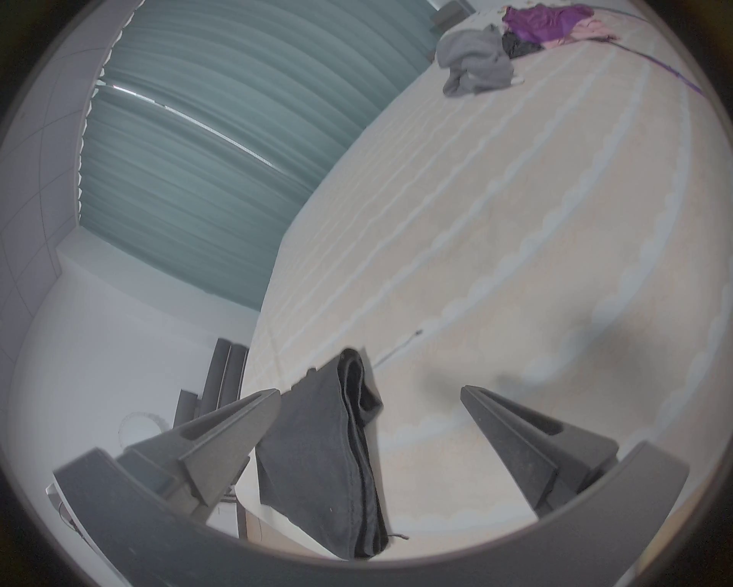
The spot at pixel x=429, y=130 and the spot at pixel x=511, y=304: which is further from the camera?
spot at pixel x=429, y=130
Which has the lower depth value, the spot at pixel x=292, y=250 or the spot at pixel x=454, y=328?
spot at pixel x=454, y=328
Which has more distance from the camera: the spot at pixel x=399, y=333 or the spot at pixel x=205, y=220?
spot at pixel x=205, y=220
Estimate the distance that separates the spot at pixel x=429, y=130 and the spot at pixel x=205, y=220. Give it in cm. A rough figure will do. Just the number.
190
Need depth of the spot at pixel x=347, y=399 from the camera. Give it in cm. A rough figure will do. Just the number.
19
Estimate, in the real 3D scene, the distance from the spot at pixel x=347, y=399 to the spot at pixel x=454, y=328. Give it in cm. A rough figure will do. Just the number.
12
